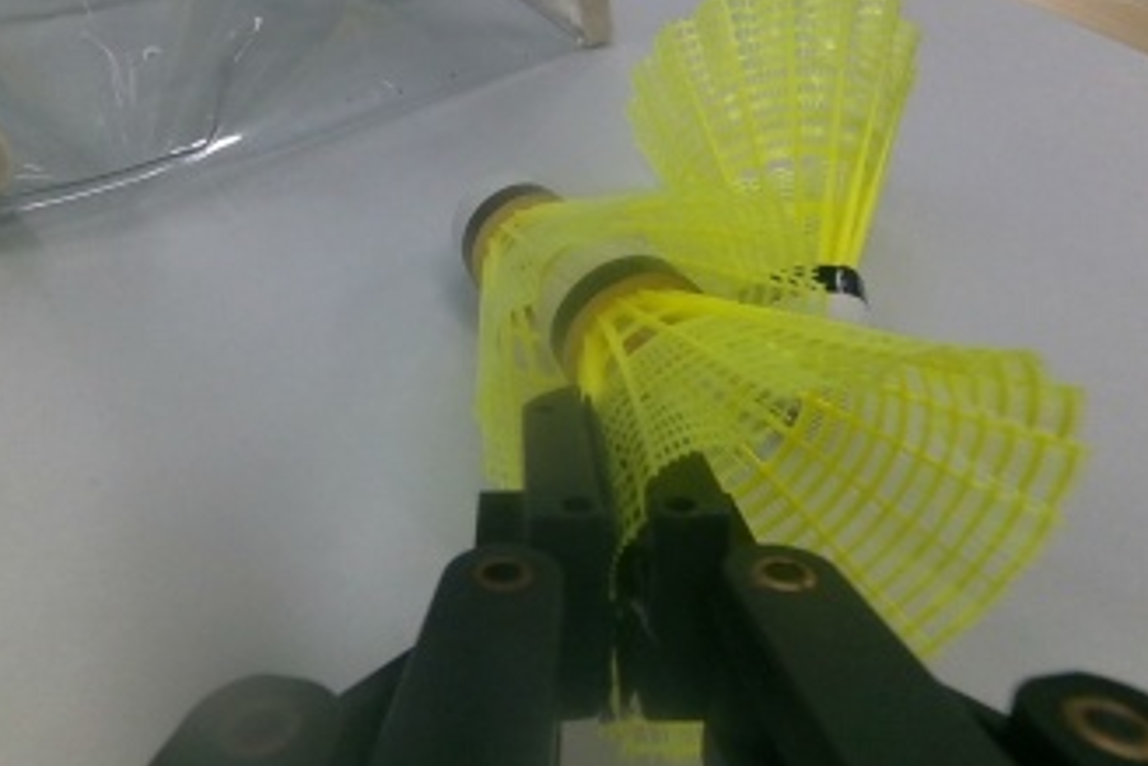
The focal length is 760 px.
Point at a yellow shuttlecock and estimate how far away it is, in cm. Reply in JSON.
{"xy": [771, 82], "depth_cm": 14.7}
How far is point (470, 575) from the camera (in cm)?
6.9
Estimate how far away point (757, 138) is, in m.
0.147
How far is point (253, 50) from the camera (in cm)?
24.3
